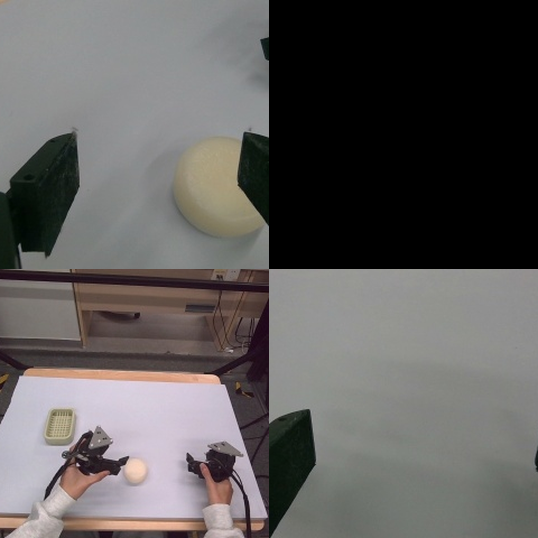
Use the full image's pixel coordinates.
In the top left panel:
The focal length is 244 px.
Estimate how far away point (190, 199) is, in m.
0.151
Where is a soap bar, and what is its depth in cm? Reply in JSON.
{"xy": [215, 187], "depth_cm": 15.2}
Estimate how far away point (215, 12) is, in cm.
33.5
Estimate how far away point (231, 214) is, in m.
0.144
